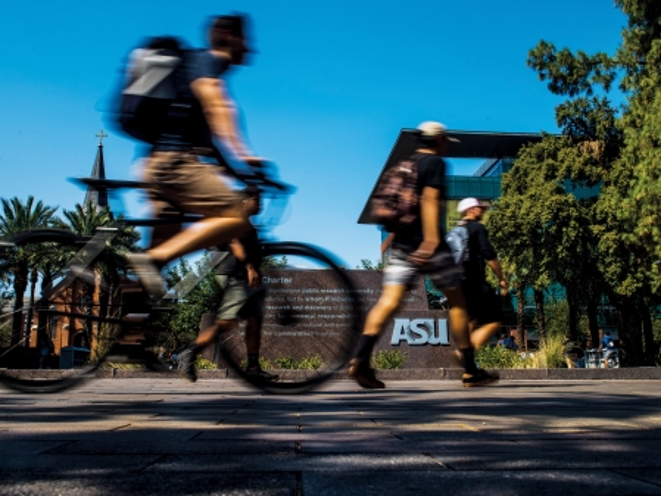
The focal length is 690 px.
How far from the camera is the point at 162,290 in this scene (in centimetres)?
417

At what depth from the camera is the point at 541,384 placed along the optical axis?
11394mm

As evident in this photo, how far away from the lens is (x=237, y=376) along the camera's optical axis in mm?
4781

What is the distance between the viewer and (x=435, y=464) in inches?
80.4

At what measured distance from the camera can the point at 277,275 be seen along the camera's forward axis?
511 centimetres

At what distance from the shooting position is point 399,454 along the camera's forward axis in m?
2.25

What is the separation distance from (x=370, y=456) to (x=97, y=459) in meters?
0.84

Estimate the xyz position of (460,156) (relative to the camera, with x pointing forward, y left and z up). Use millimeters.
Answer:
(68864, -13019, 9169)

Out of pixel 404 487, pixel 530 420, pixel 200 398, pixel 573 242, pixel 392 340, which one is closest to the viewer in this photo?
pixel 404 487

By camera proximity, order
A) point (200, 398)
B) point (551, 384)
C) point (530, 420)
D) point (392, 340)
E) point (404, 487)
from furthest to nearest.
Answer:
point (392, 340) → point (551, 384) → point (200, 398) → point (530, 420) → point (404, 487)

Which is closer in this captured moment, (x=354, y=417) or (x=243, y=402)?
(x=354, y=417)

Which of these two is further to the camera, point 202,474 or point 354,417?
point 354,417

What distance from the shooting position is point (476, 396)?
632 centimetres

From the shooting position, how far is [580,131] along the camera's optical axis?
34.7 m

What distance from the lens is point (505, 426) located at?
129 inches

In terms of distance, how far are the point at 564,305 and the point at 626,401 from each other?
6617 centimetres

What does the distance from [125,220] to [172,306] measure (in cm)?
62

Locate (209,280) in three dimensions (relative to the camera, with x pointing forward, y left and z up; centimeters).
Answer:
(446, 78, -21)

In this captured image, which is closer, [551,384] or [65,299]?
[65,299]

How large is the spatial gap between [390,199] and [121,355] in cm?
189

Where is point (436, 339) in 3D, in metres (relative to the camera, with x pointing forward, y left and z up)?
(16.86, -2.61, -2.24)

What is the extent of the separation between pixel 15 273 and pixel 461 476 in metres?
4.34

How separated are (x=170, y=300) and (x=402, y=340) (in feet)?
42.5
